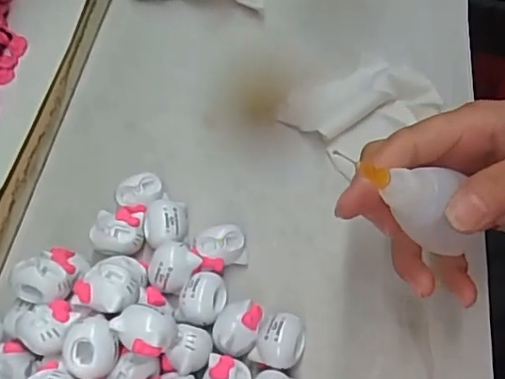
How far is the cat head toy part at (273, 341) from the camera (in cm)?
25.7
